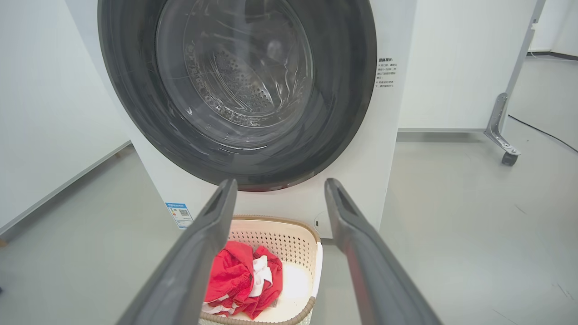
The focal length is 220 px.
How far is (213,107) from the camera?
0.517 metres

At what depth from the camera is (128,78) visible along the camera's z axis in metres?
0.453

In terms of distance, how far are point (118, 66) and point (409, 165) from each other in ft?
3.191

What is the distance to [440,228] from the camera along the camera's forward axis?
2.020 feet

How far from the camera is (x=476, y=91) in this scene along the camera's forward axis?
902 millimetres

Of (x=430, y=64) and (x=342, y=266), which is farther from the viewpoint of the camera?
(x=430, y=64)

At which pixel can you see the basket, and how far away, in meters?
(275, 237), 0.542 meters

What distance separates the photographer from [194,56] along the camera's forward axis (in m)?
0.468

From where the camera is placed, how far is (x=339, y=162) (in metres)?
0.490

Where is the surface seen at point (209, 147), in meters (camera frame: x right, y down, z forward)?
(-0.181, -0.034, 0.513)

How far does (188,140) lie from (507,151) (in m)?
1.103

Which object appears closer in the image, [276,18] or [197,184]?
[276,18]

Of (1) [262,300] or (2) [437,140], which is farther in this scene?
(2) [437,140]

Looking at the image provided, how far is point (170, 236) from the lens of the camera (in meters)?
0.732

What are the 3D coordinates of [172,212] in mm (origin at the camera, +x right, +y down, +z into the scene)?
(-357, 153, 673)

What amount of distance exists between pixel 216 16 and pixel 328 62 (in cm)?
22.0

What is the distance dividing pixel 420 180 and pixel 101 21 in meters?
0.976

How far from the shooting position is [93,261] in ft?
2.191
